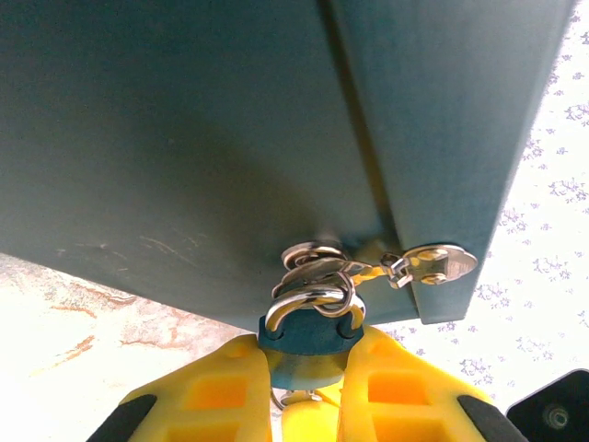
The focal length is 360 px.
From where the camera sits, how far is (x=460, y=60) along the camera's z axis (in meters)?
0.040

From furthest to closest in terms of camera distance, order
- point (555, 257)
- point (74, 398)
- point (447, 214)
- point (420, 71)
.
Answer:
point (555, 257), point (74, 398), point (447, 214), point (420, 71)

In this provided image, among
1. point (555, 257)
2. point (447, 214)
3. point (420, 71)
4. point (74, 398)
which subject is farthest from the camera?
point (555, 257)

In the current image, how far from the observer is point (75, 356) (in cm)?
13.1

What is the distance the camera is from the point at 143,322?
0.157 meters

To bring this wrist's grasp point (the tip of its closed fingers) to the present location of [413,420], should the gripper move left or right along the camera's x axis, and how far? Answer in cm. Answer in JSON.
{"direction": "right", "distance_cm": 1.7}

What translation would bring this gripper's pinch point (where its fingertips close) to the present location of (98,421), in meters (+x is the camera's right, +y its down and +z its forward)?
(-0.084, 0.047, 0.053)

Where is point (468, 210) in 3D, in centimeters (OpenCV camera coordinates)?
(3.0, -0.2, 6.4)

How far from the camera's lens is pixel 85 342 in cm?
13.3

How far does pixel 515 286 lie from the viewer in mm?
533

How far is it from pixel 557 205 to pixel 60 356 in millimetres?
617

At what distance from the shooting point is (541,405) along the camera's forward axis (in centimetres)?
14.3

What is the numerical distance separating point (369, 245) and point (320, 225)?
13 mm

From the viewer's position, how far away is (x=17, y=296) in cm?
11.0

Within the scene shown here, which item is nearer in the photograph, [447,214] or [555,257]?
[447,214]

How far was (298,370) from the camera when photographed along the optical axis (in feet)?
0.274

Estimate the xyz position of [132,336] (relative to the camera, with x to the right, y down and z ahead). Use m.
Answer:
(-0.071, 0.049, 0.153)

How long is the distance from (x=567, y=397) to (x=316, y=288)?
127mm

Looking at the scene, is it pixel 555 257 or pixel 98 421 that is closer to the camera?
pixel 98 421

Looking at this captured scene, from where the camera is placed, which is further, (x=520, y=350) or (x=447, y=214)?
(x=520, y=350)

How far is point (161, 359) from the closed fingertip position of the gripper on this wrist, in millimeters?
108

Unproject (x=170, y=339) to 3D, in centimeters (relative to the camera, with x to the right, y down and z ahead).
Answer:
(-6.2, 5.7, 17.4)

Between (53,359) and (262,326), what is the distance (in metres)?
0.091

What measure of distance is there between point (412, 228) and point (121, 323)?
12.8cm

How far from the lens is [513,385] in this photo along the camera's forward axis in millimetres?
517

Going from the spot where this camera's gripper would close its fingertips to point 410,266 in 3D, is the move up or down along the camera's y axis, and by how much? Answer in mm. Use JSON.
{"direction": "up", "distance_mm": 25}

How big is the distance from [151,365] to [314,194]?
0.145 m
